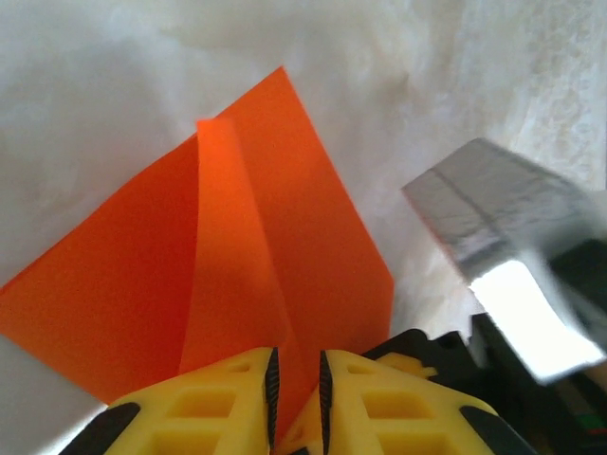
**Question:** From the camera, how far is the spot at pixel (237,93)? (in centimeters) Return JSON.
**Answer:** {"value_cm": 10.5}

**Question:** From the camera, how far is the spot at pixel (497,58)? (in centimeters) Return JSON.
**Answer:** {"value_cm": 21.4}

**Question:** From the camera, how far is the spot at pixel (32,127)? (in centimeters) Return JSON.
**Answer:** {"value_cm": 7.5}

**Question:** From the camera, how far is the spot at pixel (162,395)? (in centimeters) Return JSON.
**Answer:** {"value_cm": 6.7}

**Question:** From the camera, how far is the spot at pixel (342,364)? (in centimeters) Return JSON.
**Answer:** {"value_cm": 8.0}

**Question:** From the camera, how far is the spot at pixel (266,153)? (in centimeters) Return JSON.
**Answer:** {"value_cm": 11.4}

